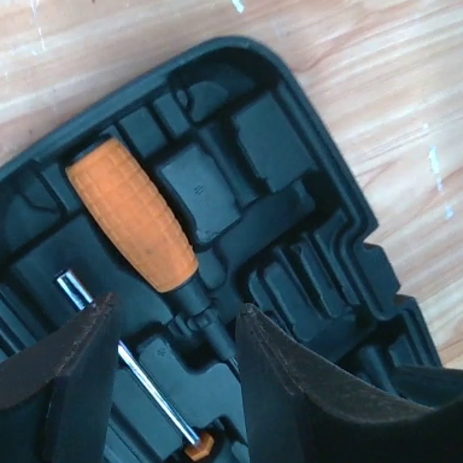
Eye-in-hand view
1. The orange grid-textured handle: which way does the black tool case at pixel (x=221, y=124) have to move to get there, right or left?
left
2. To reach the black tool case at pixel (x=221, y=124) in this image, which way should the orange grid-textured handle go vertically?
up
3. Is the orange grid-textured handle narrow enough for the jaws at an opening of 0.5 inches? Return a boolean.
False
